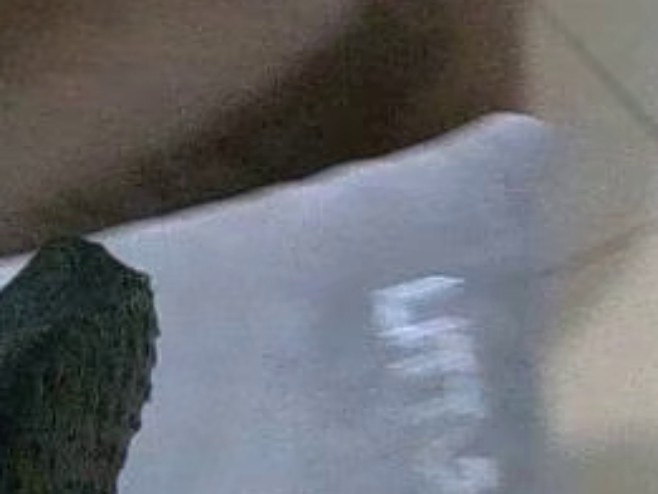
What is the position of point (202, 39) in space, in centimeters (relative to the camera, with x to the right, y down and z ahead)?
(-5.0, -8.2, 40.5)

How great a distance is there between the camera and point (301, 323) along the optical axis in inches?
13.25

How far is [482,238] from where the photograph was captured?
0.340 metres

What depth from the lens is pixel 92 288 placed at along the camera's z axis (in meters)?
0.093

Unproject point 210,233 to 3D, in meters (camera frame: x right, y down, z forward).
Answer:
(-0.041, -0.005, 0.356)

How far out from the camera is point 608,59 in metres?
0.866

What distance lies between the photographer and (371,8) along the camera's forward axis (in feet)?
1.427

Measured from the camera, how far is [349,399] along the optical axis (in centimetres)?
33.5

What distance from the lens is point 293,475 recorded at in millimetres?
336

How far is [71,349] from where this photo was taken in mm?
83

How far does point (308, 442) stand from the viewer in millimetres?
335
